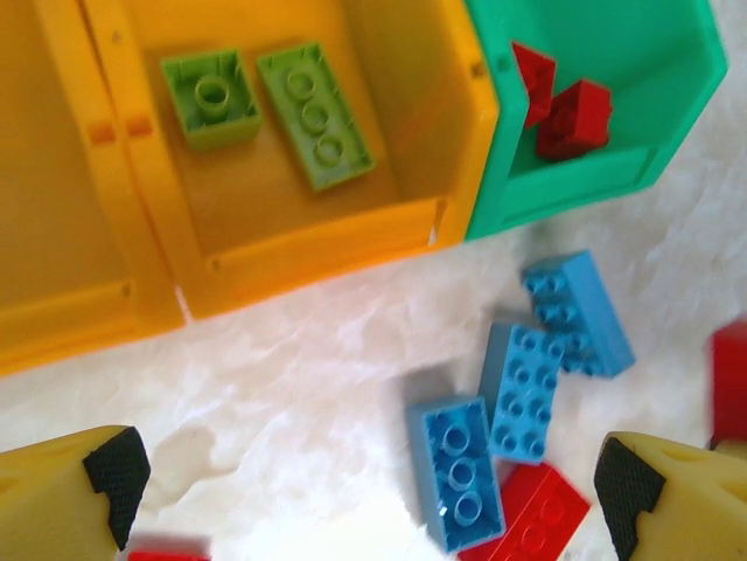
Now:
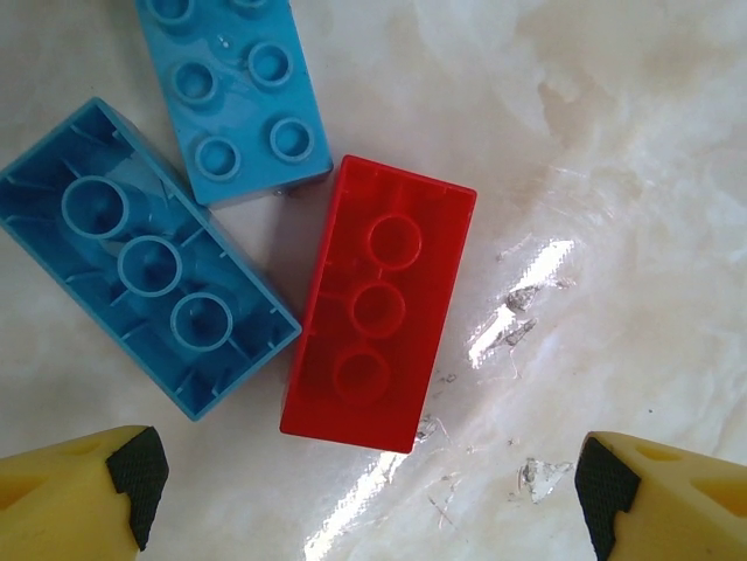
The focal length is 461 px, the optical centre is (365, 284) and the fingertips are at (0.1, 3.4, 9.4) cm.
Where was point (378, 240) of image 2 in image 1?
[546, 507]
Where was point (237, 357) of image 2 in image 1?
[471, 530]
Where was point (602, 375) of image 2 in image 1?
out of view
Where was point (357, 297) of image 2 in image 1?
[527, 529]
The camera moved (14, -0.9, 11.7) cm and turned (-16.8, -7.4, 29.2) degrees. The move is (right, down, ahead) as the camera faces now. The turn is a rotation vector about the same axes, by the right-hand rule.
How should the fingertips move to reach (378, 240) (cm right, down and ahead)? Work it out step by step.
In image 1: (546, 507)
Lens distortion: small
Without the rotation = (546, 507) rotated by (16.8, 7.4, -29.2) degrees = (658, 244)
Shift in x = 658 - 378 = 280 px
Pixels from centre = 658 - 365 = 293 px
Depth = (focal length × move right - pixels from centre × move ahead) / shift = (461 × 14 - 293 × 11.7) / 280 = (6454 - 3428.1) / 280 = 3025.9 / 280 = 10.8 cm
Right of the camera = (x - centre x) × depth / focal length = (378 - 365) × 10.8 / 461 = 0.3 cm
Down from the camera = (y - centre y) × depth / focal length = (240 - 284) × 10.8 / 461 = -1.0 cm
From the fingertips = (right, down, depth) - fingertips = (0.3, -1.0, 10.8) - (0.1, 3.4, 9.4) = (0.2, -4.4, 1.4) cm
Between the fingers? no
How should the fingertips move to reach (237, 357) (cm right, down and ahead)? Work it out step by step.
In image 1: (471, 530)
Lens distortion: small
Without the rotation = (471, 530) rotated by (16.8, 7.4, -29.2) degrees = (594, 298)
Shift in x = 594 - 237 = 357 px
Pixels from centre = 594 - 365 = 229 px
Depth = (focal length × move right - pixels from centre × move ahead) / shift = (461 × 14 - 229 × 11.7) / 357 = (6454 - 2679.3) / 357 = 3774.7 / 357 = 10.6 cm
Right of the camera = (x - centre x) × depth / focal length = (237 - 365) × 10.6 / 461 = -2.9 cm
Down from the camera = (y - centre y) × depth / focal length = (357 - 284) × 10.6 / 461 = 1.7 cm
From the fingertips = (right, down, depth) - fingertips = (-2.9, 1.7, 10.6) - (0.1, 3.4, 9.4) = (-3.0, -1.7, 1.2) cm
Between the fingers? no
